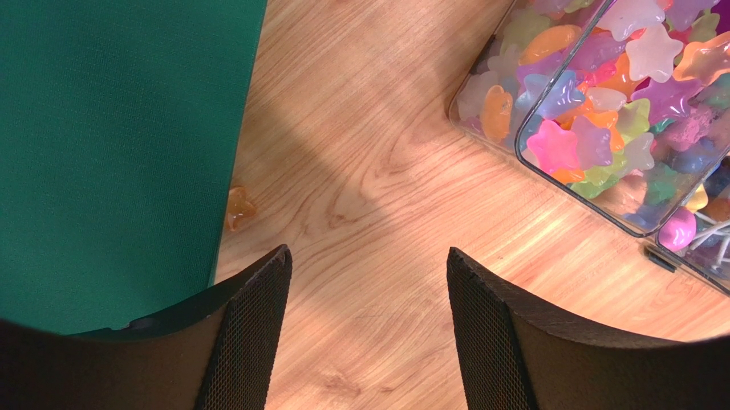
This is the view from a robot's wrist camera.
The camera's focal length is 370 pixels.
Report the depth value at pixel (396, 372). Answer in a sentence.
From the lens, pixel (396, 372) is about 9.2 in away.

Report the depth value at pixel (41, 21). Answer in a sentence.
From the lens, pixel (41, 21) is about 4.2 in away.

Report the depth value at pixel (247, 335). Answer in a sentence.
From the lens, pixel (247, 335) is about 3.8 in away.

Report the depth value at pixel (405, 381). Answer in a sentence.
From the lens, pixel (405, 381) is about 9.4 in away.

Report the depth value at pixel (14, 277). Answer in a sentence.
From the lens, pixel (14, 277) is about 4.5 in away.

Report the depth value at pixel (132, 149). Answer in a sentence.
From the lens, pixel (132, 149) is about 4.6 in away.

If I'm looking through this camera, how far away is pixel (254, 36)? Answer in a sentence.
From the lens, pixel (254, 36) is about 4.7 in away.

